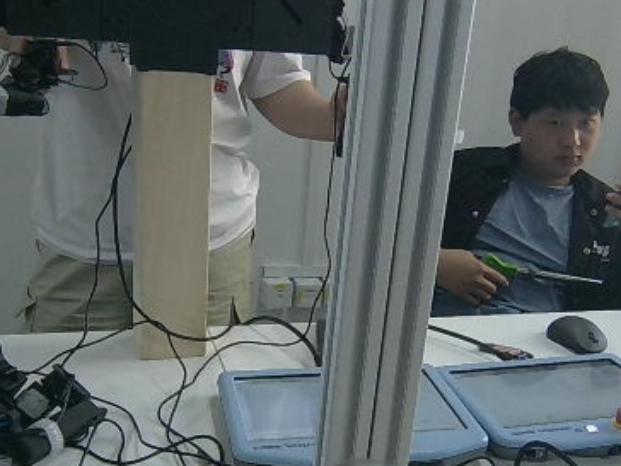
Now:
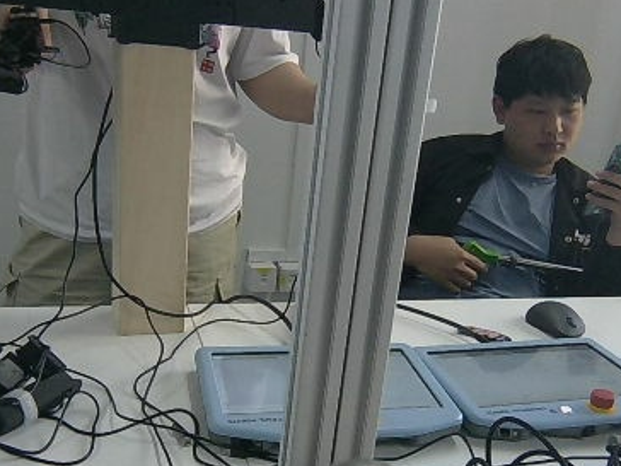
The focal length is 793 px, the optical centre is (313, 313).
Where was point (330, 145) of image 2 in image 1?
[357, 184]
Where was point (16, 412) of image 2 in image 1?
[42, 442]
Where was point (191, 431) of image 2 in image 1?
[217, 457]
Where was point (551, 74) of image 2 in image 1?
[570, 87]
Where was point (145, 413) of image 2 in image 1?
[170, 441]
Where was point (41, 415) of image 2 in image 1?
[67, 445]
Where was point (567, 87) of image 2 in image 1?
[585, 100]
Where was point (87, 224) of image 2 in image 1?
[105, 247]
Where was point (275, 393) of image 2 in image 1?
[298, 417]
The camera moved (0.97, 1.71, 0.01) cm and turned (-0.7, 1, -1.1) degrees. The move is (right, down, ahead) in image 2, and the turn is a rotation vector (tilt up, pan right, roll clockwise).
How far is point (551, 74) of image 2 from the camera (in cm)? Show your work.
In image 1: (570, 87)
Lens distortion: small
Corrected for the turn = (570, 87) rotated by (0.7, -1, 1.1) degrees = (560, 83)
Shift in x = 560 - 551 = 9 px, too small to triangulate
Estimated depth ≈ 156.9 cm
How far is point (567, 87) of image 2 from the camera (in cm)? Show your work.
In image 1: (585, 100)
Lens distortion: small
Corrected for the turn = (585, 100) rotated by (0.7, -1, 1.1) degrees = (575, 96)
Shift in y = 96 - 87 = 9 px, too small to triangulate
Estimated depth ≈ 156.5 cm
